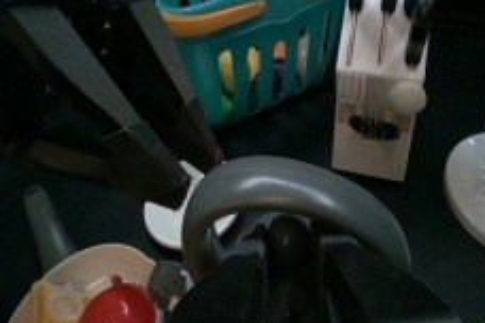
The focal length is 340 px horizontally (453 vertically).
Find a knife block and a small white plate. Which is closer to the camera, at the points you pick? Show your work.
Knife block: at (390, 92), depth ~ 27.9 cm
Small white plate: at (162, 224), depth ~ 33.9 cm
Depths: 27.9 < 33.9
Answer: knife block
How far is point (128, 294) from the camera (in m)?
0.252
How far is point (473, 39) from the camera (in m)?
0.504
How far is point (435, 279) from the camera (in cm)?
28.6
